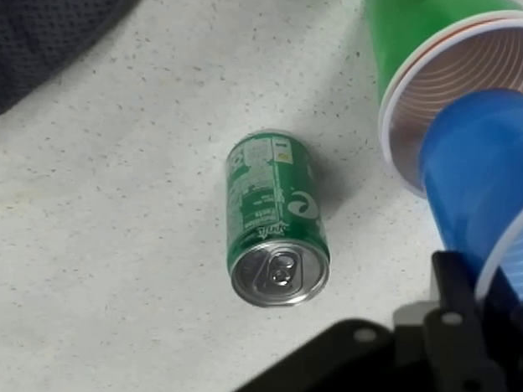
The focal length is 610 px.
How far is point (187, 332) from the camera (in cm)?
53.0
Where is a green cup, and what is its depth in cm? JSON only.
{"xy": [426, 2], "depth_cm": 25.9}
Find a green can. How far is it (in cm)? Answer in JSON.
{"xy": [271, 190], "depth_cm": 35.2}
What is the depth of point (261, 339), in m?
0.555
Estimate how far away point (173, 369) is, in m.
0.566
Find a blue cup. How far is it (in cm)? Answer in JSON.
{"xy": [521, 139], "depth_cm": 16.6}
